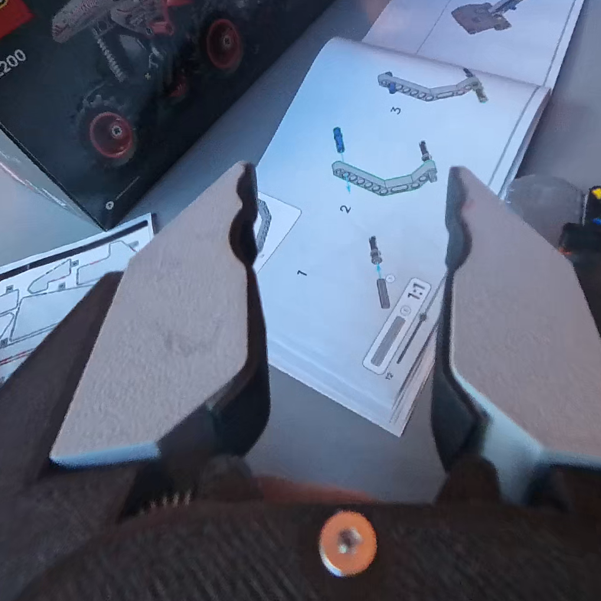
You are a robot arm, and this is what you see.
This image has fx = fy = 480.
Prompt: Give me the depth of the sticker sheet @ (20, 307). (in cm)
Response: 26.0

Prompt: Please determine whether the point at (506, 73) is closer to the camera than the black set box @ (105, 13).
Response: No

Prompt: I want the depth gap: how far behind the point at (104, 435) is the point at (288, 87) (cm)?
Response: 21.8

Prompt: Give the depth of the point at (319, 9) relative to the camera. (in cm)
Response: 31.1

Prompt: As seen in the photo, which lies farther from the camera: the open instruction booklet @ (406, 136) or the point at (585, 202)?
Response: open instruction booklet @ (406, 136)

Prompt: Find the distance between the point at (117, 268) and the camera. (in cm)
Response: 25.7

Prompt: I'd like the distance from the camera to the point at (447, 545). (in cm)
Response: 5.4

